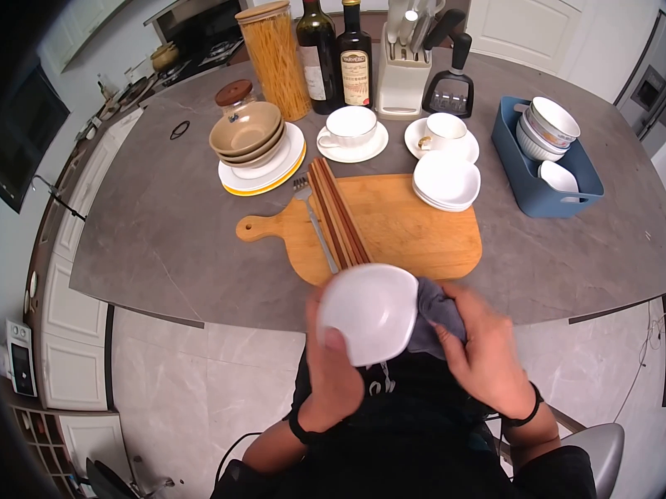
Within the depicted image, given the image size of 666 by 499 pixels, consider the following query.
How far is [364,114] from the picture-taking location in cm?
41.1

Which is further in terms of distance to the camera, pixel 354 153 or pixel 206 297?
pixel 354 153

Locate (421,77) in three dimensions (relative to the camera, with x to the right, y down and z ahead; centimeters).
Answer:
(14.2, -30.4, 35.6)

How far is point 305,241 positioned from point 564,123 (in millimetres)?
517

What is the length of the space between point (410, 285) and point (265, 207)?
30.1 centimetres

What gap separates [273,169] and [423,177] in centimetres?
26.5

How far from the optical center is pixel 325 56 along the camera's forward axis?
1.285 ft

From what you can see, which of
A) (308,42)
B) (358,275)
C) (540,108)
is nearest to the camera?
(358,275)

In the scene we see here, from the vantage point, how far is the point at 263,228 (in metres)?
0.407

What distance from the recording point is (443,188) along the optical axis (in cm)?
33.6

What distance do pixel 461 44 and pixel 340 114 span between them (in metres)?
0.282

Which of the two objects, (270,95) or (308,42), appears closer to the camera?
(308,42)

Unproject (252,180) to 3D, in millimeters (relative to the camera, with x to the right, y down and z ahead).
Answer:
(-152, -127, 448)

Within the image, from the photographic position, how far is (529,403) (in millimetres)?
193

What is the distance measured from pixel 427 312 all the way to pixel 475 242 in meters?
0.190

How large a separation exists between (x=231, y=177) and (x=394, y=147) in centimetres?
31.3

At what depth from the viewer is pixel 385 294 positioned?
222 millimetres

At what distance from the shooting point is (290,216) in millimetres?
405

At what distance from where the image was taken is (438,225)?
0.361 meters

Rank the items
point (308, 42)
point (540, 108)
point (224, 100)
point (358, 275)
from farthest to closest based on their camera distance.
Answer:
point (224, 100) → point (308, 42) → point (540, 108) → point (358, 275)

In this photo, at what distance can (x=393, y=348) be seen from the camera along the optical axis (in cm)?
23.4

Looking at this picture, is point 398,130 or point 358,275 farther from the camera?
point 398,130

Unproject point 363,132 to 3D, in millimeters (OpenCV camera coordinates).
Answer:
(47, -199, 403)
